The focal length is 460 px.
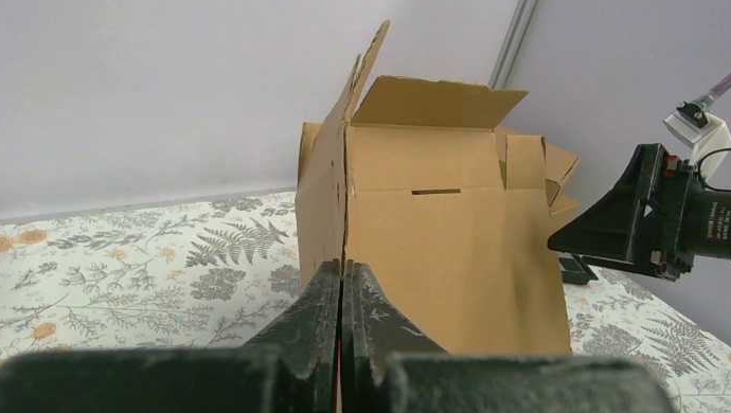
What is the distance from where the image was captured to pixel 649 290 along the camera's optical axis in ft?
2.533

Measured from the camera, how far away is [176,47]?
583 mm

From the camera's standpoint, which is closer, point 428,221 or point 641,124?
point 428,221

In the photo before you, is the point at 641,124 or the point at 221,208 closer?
the point at 221,208

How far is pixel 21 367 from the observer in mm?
32

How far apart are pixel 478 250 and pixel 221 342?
280mm

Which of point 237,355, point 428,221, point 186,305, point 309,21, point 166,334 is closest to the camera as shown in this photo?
point 237,355

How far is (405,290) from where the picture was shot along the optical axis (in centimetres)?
38.8

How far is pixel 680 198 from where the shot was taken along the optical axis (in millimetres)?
375

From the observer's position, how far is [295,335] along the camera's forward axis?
8.3 centimetres

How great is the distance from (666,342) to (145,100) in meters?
0.799

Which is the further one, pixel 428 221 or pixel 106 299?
pixel 106 299

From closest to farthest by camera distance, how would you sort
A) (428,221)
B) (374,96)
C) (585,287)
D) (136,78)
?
(374,96)
(428,221)
(136,78)
(585,287)

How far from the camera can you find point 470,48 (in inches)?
34.43

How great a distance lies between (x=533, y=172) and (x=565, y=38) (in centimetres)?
50.3

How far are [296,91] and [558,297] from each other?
0.482m

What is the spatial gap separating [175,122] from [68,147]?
137 mm

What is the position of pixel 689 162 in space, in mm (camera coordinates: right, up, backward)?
(276, 38, -392)

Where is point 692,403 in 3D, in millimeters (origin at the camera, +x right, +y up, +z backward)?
(399, -241, -555)

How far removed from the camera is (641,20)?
0.745 meters

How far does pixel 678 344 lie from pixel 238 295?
616 mm

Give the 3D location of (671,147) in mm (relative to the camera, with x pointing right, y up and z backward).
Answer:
(488, 94, -735)

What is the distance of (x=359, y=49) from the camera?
0.738m
